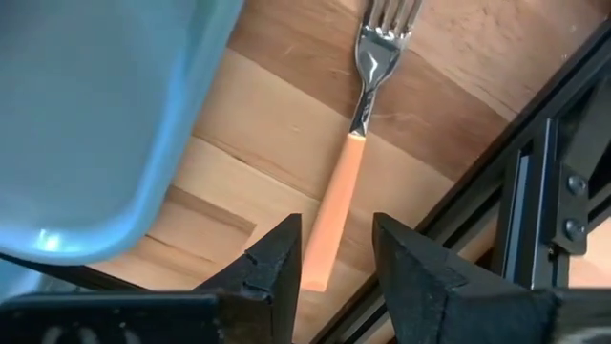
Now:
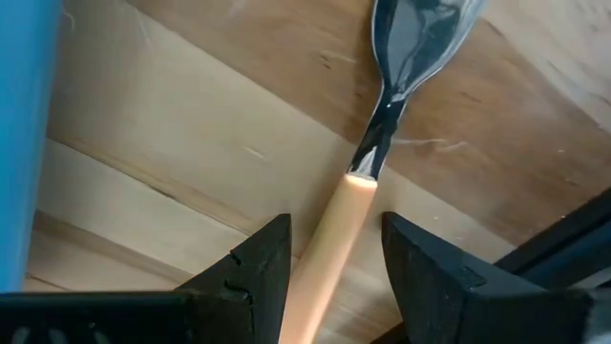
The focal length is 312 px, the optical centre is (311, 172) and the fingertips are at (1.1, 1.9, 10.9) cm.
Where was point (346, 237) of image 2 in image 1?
[350, 181]
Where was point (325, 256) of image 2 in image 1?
[336, 201]
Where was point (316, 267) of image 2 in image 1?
[330, 211]
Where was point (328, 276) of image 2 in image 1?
[339, 218]
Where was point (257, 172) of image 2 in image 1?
[296, 141]
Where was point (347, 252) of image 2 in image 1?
[351, 193]
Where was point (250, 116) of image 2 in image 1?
[294, 107]
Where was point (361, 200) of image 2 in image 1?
[357, 149]
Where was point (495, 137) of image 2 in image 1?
[428, 110]
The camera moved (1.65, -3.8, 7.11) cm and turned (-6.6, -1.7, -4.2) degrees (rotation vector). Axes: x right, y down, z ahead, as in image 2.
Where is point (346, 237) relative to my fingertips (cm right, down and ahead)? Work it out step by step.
Match in image 1: (350, 181)
Lens distortion: small
With the camera's turn undone = (350, 181) rotated by (6.6, 1.7, 4.2) degrees = (360, 148)
Shift in y = 148 - 237 = -89 px
Pixels from centre = 148 - 172 = -24 px
Depth = (focal length * move down - pixels from centre * move ahead) / shift = (312 * (-3.8) - (-24) * 7.11) / (-89) = (-1185.6 - (-170.64)) / (-89) = -1014.96 / (-89) = 11.4 cm
Right of the camera = (x - centre x) * depth / focal length = (346 - 311) * 11.4 / 312 = 1.3 cm
Down from the camera = (y - centre y) * depth / focal length = (237 - 172) * 11.4 / 312 = 2.4 cm
Offset = (right, down, depth) - fingertips = (1.3, 2.4, 11.4) - (1.1, 1.9, 10.9) = (0.2, 0.5, 0.5) cm
Between the fingers? yes
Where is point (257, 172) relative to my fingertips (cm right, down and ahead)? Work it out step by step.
Match in image 1: (296, 141)
Lens distortion: small
With the camera's turn undone = (296, 141) rotated by (6.6, 1.7, 4.2) degrees = (309, 103)
Shift in y = 103 - 172 = -69 px
Pixels from centre = 103 - 172 = -69 px
Depth = (focal length * move down - pixels from centre * move ahead) / shift = (312 * (-3.8) - (-69) * 7.11) / (-69) = (-1185.6 - (-490.59)) / (-69) = -695.01 / (-69) = 10.1 cm
Right of the camera = (x - centre x) * depth / focal length = (257 - 311) * 10.1 / 312 = -1.7 cm
Down from the camera = (y - centre y) * depth / focal length = (172 - 172) * 10.1 / 312 = 0.0 cm
Offset = (right, down, depth) - fingertips = (-1.7, 0.0, 10.1) - (1.1, 1.9, 10.9) = (-2.8, -1.9, -0.8) cm
Between the fingers? no
